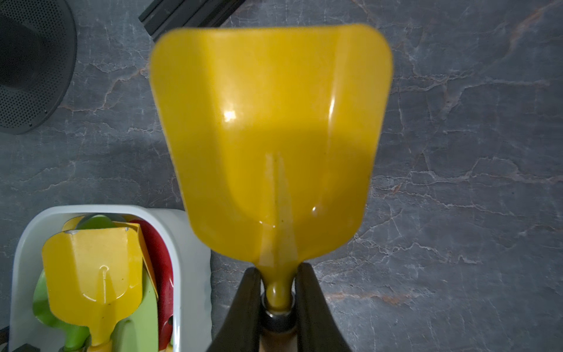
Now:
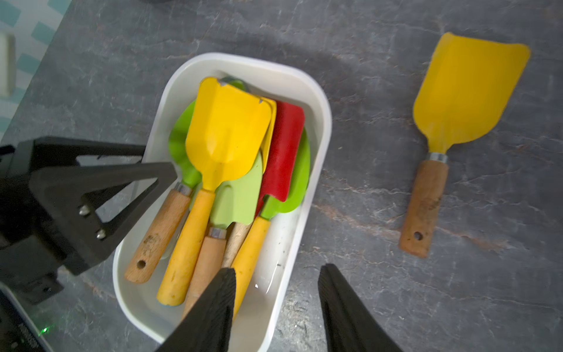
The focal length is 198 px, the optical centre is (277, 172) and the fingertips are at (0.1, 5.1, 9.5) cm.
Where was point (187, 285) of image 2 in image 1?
out of view
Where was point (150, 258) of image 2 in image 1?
out of view
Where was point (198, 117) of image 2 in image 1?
[59, 276]
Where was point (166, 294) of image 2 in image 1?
out of view
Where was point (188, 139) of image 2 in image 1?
[52, 305]
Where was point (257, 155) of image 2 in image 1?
[145, 280]
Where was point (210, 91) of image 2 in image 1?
[62, 245]
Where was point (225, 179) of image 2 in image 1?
[119, 318]
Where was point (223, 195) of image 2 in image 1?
[123, 336]
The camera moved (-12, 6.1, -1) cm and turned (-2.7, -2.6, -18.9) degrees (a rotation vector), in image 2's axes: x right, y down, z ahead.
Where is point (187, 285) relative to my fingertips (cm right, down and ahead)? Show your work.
Same point in image 1: out of view, so can't triangulate
Depth ≈ 19.2 cm
Right of the camera ≈ -8.8 cm
Down from the camera ≈ 10.3 cm
From the fingertips = (right, down, depth) - fingertips = (-8.8, 10.3, 19.2) - (0.1, 5.1, 9.5) = (-8.9, 5.2, 9.7) cm
Between the fingers? no
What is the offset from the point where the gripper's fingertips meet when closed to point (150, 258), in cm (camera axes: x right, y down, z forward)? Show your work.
Same point in image 1: out of view, so can't triangulate
Depth ≈ 17.9 cm
Right of the camera ≈ -11.5 cm
Down from the camera ≈ 7.3 cm
From the fingertips = (right, down, depth) - fingertips = (-11.5, 7.3, 17.9) - (0.1, 5.1, 9.5) = (-11.6, 2.2, 8.4) cm
Between the fingers? no
